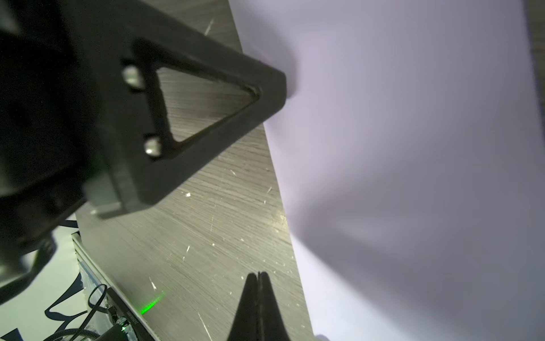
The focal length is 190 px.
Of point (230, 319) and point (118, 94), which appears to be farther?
point (230, 319)

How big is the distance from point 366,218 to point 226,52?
0.094 metres

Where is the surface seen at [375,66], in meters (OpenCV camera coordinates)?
(0.048, -0.041, 0.078)

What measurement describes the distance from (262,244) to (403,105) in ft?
0.357

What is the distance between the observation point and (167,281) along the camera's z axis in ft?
0.773

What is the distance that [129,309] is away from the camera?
13.43 inches

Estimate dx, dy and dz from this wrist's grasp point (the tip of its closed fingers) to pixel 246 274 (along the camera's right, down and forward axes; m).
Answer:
(-0.010, 0.025, 0.057)

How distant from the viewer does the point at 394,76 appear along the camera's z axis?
0.249ft

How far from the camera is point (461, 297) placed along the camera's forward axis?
80mm

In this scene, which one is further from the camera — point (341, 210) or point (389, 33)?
point (341, 210)

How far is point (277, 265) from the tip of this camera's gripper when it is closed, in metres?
0.041

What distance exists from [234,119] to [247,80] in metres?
0.016

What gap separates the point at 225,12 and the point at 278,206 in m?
0.113

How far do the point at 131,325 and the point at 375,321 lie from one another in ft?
1.299

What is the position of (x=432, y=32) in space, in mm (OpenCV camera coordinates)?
(61, -47, 68)

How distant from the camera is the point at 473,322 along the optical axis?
0.079m

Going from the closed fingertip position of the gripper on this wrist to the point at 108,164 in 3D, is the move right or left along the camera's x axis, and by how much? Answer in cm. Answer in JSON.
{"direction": "left", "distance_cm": 4.7}

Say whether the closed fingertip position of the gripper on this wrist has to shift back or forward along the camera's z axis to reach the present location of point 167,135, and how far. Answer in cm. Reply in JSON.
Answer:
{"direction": "back", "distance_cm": 2.2}

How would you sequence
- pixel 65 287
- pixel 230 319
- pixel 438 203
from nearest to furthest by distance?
pixel 438 203
pixel 230 319
pixel 65 287

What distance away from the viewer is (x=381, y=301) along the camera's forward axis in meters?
0.099

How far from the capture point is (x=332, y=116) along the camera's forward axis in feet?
0.302

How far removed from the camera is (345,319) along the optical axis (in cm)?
11.2

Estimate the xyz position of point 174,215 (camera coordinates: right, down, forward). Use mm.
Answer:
(-87, 40, 192)

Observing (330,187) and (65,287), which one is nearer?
(330,187)

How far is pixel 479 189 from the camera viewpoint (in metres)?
0.070

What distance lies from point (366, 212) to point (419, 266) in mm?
30

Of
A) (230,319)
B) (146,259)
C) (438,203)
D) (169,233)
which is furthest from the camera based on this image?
(146,259)
